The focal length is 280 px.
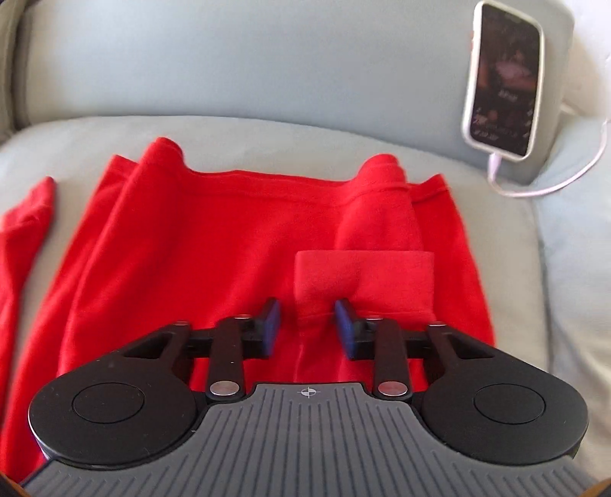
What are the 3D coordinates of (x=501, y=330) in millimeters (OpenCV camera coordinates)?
(138, 65, 168)

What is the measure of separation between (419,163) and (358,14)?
0.526 feet

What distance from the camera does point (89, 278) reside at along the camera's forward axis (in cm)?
12.7

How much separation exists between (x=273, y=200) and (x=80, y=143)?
27.0 cm

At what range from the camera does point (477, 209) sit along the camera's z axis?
22.5 centimetres

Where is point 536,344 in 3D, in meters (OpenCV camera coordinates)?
(0.180, 0.083, 0.165)

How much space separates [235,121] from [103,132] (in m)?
0.17

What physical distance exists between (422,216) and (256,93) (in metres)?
0.20

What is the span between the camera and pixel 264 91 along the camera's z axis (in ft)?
0.86

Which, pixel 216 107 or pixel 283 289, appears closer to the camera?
pixel 283 289

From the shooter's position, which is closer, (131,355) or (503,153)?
(131,355)

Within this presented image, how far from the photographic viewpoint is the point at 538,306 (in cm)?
18.4

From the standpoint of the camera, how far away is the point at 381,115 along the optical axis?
0.844ft

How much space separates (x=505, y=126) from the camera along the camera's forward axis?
0.22m

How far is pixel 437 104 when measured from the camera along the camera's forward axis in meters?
0.24

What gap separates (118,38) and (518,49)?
0.47 metres

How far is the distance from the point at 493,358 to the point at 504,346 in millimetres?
139

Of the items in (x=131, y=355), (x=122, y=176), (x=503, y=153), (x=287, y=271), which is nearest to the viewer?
(x=131, y=355)

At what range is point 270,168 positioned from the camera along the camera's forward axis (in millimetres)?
230

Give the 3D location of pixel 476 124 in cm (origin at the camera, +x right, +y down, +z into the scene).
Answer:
(16.0, -11.5, 22.8)

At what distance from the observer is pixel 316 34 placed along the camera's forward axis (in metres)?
0.22

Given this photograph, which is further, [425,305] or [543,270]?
[543,270]

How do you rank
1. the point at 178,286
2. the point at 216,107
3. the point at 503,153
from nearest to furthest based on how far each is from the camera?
the point at 178,286 → the point at 503,153 → the point at 216,107
